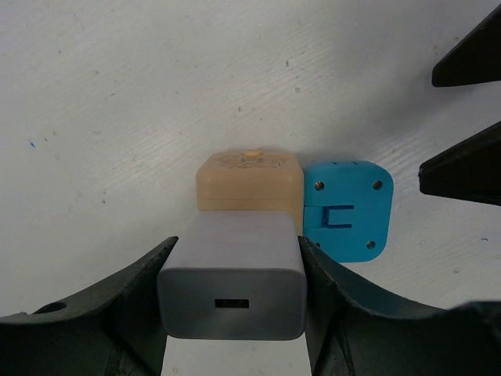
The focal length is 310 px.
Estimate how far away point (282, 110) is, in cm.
21.1
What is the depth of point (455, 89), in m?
0.209
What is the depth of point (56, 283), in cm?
23.0
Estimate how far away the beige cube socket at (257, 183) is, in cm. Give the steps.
Real size ≈ 5.6 cm
Edge pixels: (199, 169), (303, 195)
Size in pixels = √((303 − 199)² + (195 − 169)²) = 107 px
Depth = focal length × real size ÷ size in pixels = 310 × 5.6 ÷ 107 = 16.2 cm
